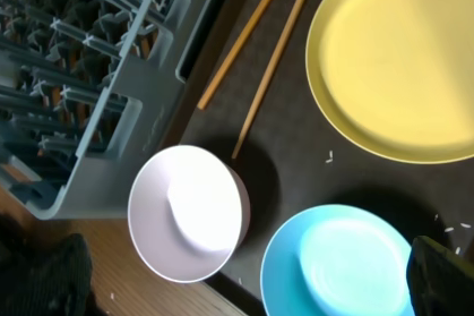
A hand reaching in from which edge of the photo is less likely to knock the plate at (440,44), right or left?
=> Left
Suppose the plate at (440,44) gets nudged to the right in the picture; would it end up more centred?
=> No
